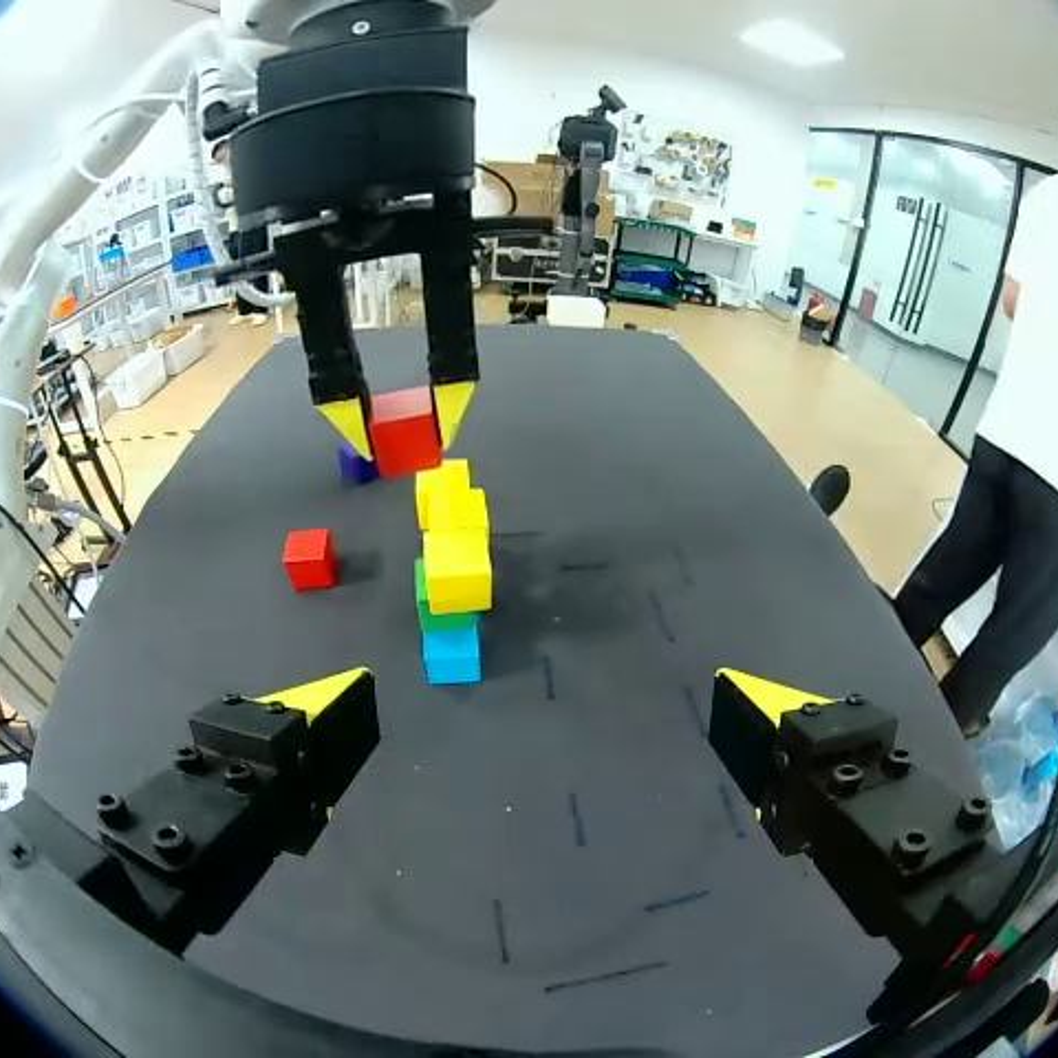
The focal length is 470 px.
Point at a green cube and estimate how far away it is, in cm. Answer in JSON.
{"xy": [422, 596], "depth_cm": 23.0}
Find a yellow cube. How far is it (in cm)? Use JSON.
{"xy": [455, 556], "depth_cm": 21.3}
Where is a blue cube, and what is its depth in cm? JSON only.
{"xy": [450, 651], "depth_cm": 23.9}
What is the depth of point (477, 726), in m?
0.235
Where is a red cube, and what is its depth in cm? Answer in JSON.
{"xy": [309, 556], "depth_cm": 27.5}
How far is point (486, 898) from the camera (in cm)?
16.2
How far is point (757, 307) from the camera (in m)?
4.302
